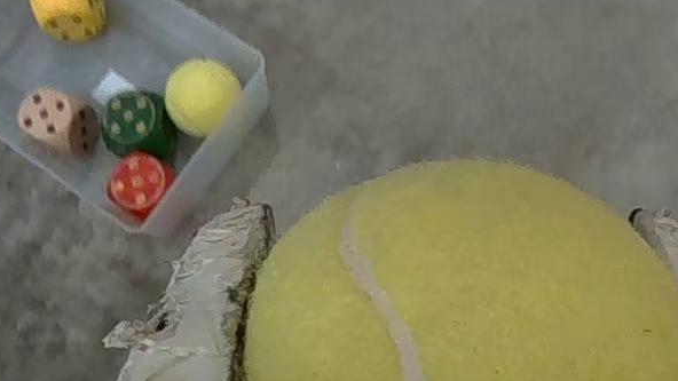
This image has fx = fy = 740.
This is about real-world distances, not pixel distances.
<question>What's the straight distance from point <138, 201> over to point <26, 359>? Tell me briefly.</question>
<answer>roughly 17.8 cm</answer>
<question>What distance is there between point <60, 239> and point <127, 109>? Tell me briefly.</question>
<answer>Approximately 13.8 cm.</answer>
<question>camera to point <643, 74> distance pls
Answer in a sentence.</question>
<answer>Its depth is about 65.7 cm.</answer>
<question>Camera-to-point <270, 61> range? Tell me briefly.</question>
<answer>Estimated at 70.2 cm.</answer>
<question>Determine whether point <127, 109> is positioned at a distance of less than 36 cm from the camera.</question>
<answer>No.</answer>
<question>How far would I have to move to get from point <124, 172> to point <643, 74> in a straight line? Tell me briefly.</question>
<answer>Around 45.9 cm, point to point.</answer>
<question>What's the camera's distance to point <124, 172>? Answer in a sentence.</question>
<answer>The depth is 62.8 cm.</answer>
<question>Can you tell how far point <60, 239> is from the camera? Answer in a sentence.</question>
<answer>That's 67.5 cm.</answer>
